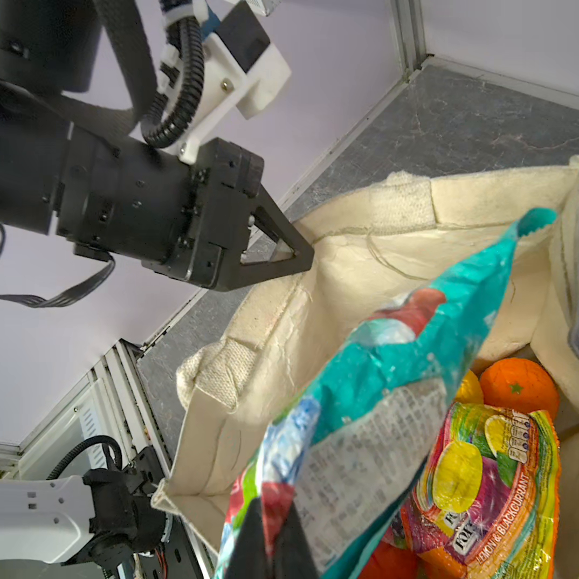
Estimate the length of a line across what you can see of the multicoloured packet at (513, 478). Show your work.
Actual size ≈ 13.1 cm
Edges: (462, 578), (547, 414)
Size in pixels = √((547 − 462)² + (578 − 414)²) = 185 px
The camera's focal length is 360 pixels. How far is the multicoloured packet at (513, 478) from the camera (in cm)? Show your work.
Distance from the camera = focal length × actual size / size in pixels = 360 × 13.1 / 185 = 25.5 cm
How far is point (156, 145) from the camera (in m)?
0.18
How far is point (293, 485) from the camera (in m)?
0.08
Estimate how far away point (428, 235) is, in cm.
21.3
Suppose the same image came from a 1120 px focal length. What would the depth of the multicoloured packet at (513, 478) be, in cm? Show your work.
Distance from the camera = focal length × actual size / size in pixels = 1120 × 13.1 / 185 = 79.3 cm
